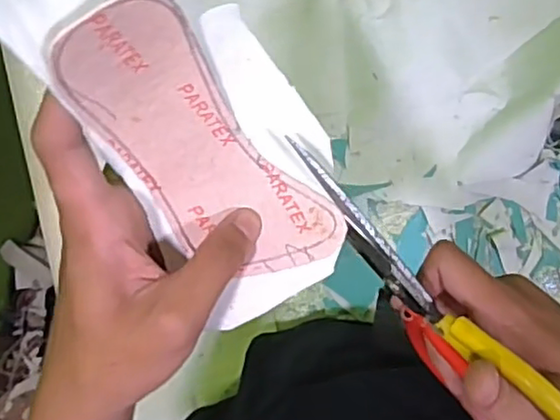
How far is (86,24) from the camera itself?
8.45 inches

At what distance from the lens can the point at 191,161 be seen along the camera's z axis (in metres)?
0.292

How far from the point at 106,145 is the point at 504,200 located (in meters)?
0.504

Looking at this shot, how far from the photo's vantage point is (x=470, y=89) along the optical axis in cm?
66.4

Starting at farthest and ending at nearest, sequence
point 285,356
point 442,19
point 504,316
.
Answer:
1. point 442,19
2. point 285,356
3. point 504,316

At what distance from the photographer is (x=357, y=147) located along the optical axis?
67.9cm

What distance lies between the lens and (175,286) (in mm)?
269

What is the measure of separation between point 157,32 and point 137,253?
9.4 centimetres

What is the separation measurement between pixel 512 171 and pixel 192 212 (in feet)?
1.470

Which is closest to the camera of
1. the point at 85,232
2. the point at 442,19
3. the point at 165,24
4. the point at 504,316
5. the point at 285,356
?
the point at 165,24

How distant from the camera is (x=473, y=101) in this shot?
665 mm

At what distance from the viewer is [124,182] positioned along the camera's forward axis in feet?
0.944

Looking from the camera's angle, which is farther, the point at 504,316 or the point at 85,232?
the point at 504,316

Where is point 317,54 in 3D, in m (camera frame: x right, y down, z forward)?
(0.041, -0.170, 0.682)

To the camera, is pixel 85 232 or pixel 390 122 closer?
pixel 85 232

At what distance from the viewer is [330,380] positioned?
0.445 meters

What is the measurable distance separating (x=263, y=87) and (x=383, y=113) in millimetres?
411

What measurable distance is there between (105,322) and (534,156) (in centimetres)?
51.3

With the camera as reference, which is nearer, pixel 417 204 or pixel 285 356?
pixel 285 356

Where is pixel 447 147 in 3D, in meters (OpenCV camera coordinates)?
(0.182, -0.068, 0.667)

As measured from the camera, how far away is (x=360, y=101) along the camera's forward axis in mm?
675

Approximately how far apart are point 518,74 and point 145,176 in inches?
19.86

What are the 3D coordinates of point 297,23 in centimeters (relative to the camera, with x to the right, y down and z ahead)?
(2.0, -20.3, 68.4)
